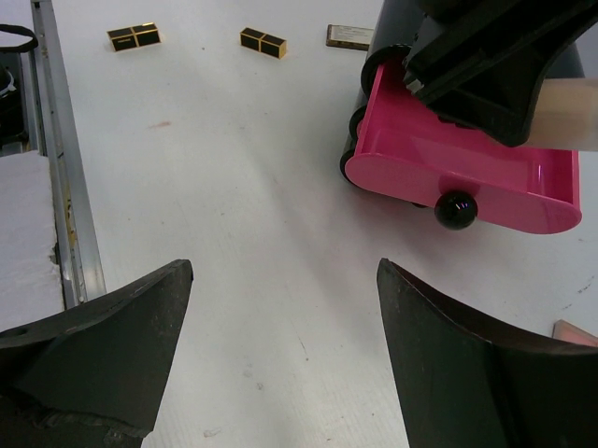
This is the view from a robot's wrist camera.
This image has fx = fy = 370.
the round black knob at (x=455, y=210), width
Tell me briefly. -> Somewhere near 1.2 inches.
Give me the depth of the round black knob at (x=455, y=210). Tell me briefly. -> Roughly 10.5 inches from the viewpoint.
